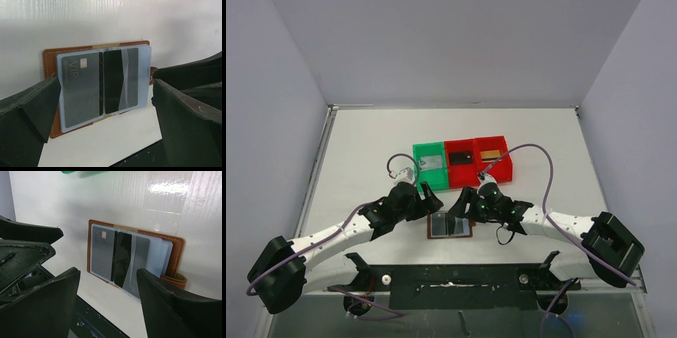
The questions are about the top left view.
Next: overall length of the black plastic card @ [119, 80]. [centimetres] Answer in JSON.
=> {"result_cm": 8.6}
